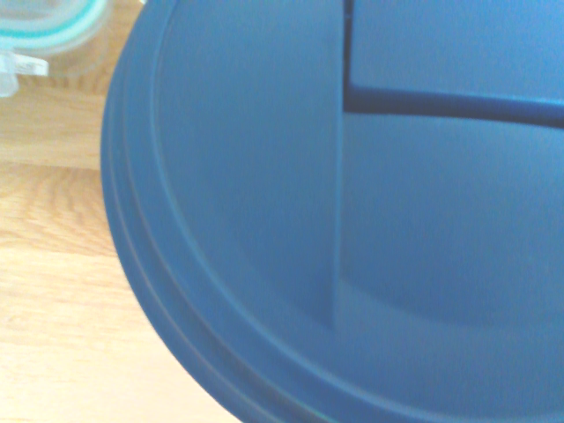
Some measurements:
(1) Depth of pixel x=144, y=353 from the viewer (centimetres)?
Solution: 29.1 centimetres
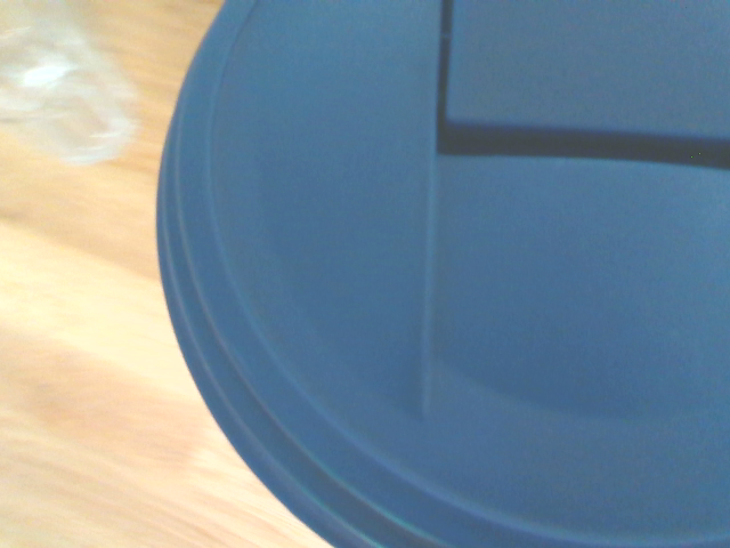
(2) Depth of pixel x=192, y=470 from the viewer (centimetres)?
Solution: 39.0 centimetres
